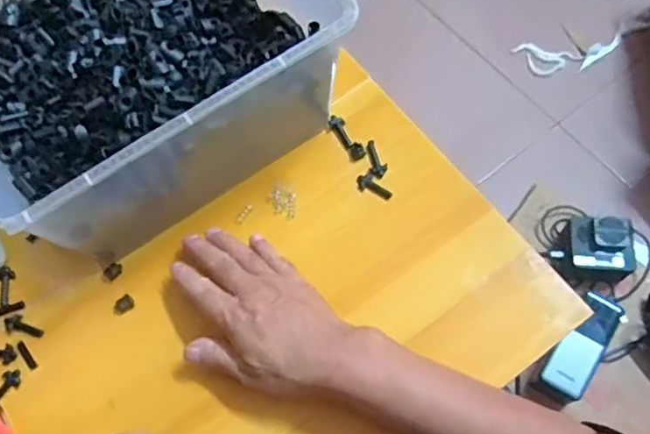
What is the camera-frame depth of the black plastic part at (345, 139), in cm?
55.7
